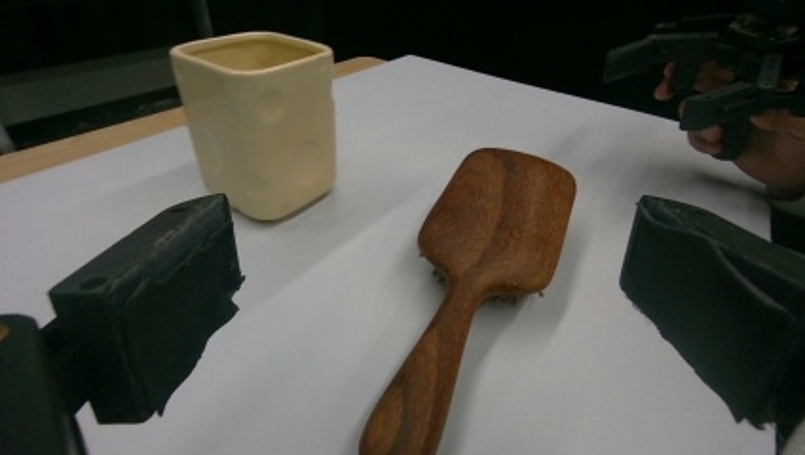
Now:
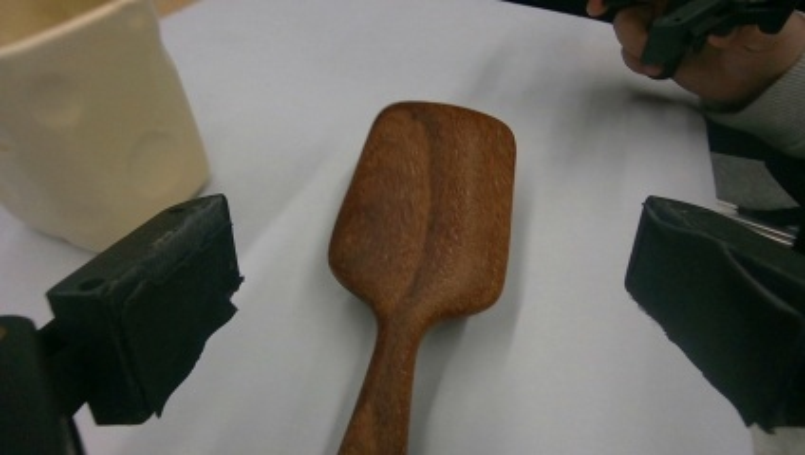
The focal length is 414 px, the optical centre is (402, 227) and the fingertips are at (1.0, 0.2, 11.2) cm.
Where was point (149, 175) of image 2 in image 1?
[301, 169]
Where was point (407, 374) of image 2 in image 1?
[466, 317]
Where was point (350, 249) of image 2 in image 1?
[435, 233]
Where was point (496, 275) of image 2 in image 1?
[546, 268]
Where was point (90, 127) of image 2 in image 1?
[281, 125]
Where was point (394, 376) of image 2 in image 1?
[457, 316]
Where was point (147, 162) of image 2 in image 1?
[303, 159]
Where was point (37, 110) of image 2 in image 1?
[259, 107]
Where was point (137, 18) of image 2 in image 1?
[325, 65]
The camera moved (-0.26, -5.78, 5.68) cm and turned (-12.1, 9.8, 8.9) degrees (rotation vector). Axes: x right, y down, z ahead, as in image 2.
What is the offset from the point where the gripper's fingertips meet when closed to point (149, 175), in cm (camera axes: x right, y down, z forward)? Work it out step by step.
Same point in image 1: (301, 169)
Lens distortion: small
With the camera's turn undone = (301, 169) rotated by (12.1, -9.8, -8.9) degrees = (198, 94)
Shift in y = 94 - 175 = -81 px
Pixels from centre = 94 - 227 = -133 px
Depth = (focal length * move down - pixels from centre * move ahead) / shift = (414 * (-5.78) - (-133) * 5.68) / (-81) = (-2392.92 - (-755.44)) / (-81) = -1637.48 / (-81) = 20.2 cm
Right of the camera ≈ -12.5 cm
Down from the camera ≈ -2.6 cm
From the fingertips = (right, down, depth) - fingertips = (-12.5, -2.6, 20.2) - (1.0, 0.2, 11.2) = (-13.5, -2.8, 9.0) cm
Would closing now pinch that exact spot? no
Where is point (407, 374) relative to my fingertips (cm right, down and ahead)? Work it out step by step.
Same point in image 1: (466, 317)
Lens distortion: small
With the camera's turn undone = (466, 317) rotated by (12.1, -9.8, -8.9) degrees = (400, 223)
Shift in y = 223 - 374 = -151 px
Pixels from centre = 223 - 227 = -4 px
Depth = (focal length * move down - pixels from centre * move ahead) / shift = (414 * (-5.78) - (-4) * 5.68) / (-151) = (-2392.92 - (-22.72)) / (-151) = -2370.2 / (-151) = 15.7 cm
Right of the camera = (x - centre x) * depth / focal length = (407 - 402) * 15.7 / 414 = 0.2 cm
Down from the camera = (y - centre y) * depth / focal length = (374 - 227) * 15.7 / 414 = 5.6 cm
From the fingertips = (right, down, depth) - fingertips = (0.2, 5.6, 15.7) - (1.0, 0.2, 11.2) = (-0.8, 5.4, 4.5) cm
Would closing now pinch that exact spot? no
